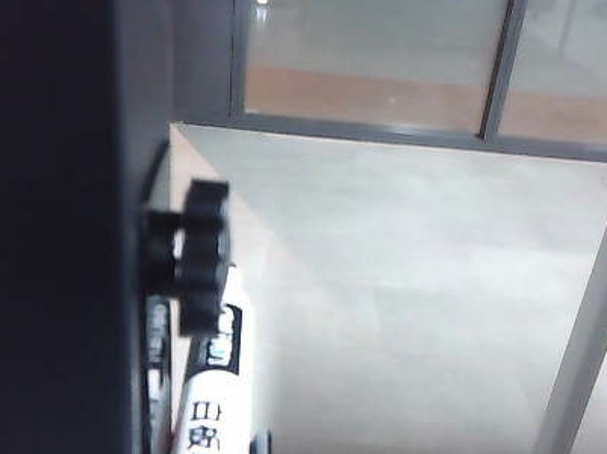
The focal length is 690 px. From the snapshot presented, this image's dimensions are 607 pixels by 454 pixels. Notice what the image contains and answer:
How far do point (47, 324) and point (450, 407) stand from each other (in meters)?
1.355

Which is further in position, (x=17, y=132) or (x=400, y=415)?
(x=400, y=415)

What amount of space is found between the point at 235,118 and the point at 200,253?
269.7 cm

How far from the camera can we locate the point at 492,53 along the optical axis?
2667mm

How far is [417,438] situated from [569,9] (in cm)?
194.7

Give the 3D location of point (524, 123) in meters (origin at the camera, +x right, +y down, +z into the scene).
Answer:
(0.884, -0.413, 2.781)

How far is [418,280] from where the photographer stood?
5.934 feet

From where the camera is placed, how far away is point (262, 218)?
206.8 centimetres

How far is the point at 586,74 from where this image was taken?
269.7cm

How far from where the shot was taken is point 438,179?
98.63 inches

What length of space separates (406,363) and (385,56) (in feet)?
5.014

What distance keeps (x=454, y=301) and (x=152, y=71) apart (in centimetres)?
169.7

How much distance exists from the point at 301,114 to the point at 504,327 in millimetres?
1410

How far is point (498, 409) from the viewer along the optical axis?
136.5 cm

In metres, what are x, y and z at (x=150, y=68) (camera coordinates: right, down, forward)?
(-0.020, -0.021, 0.094)

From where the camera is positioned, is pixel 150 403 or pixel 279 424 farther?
pixel 279 424

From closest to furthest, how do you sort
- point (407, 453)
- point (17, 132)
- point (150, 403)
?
point (17, 132) < point (150, 403) < point (407, 453)

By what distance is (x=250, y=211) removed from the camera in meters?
2.106

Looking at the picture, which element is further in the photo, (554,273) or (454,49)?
(454,49)

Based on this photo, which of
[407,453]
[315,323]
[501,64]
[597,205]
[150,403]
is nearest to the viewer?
[150,403]

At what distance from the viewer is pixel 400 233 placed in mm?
2061

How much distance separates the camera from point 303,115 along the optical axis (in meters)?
2.772

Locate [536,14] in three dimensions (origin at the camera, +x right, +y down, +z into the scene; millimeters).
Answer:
(864, -786, 2602)
